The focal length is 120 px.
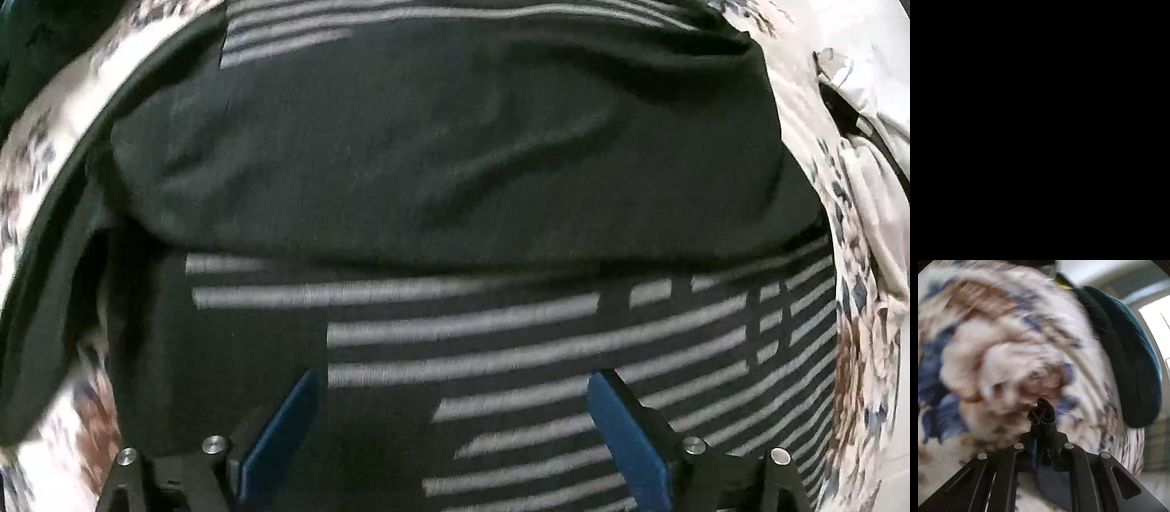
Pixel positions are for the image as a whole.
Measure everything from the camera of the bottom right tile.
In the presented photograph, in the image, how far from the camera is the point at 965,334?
0.392ft

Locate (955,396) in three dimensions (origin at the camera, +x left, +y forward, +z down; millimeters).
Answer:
(94, 100, 10)

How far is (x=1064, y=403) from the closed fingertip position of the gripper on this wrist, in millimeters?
83

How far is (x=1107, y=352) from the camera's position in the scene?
453mm

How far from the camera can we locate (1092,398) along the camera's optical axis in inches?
10.60

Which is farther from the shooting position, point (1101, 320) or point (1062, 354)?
point (1101, 320)

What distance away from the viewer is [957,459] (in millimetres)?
83

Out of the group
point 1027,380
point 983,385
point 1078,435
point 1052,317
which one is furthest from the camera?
point 1052,317

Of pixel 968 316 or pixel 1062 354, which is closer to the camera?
pixel 968 316

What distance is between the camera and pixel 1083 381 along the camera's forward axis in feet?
0.85

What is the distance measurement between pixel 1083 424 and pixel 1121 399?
0.33 m

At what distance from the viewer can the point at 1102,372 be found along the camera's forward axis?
13.84 inches

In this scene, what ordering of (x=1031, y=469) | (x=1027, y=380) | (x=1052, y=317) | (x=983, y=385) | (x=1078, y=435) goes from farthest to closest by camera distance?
1. (x=1052, y=317)
2. (x=1078, y=435)
3. (x=1027, y=380)
4. (x=983, y=385)
5. (x=1031, y=469)

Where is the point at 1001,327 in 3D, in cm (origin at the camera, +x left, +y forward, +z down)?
(6.5, 15.7, -9.0)

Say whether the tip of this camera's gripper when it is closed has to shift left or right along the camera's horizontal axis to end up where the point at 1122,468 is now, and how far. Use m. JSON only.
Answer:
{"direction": "right", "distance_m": 0.050}

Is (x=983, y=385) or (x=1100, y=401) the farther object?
(x=1100, y=401)

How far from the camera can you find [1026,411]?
0.15m

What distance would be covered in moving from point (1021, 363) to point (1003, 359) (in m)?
0.03

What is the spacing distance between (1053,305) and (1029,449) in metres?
0.35

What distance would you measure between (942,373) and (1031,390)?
4.72 inches

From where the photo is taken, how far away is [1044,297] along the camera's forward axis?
10.72 inches

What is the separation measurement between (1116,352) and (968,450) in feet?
1.84

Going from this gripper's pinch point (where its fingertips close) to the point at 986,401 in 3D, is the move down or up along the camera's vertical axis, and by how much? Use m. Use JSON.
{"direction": "up", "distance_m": 0.024}

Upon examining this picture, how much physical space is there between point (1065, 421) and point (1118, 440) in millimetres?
335

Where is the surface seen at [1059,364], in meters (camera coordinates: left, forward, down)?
(-0.028, 0.218, -0.039)

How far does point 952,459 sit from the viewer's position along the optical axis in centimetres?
7.9

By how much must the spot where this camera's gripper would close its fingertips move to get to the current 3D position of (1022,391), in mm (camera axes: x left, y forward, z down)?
(26, 27, -34)
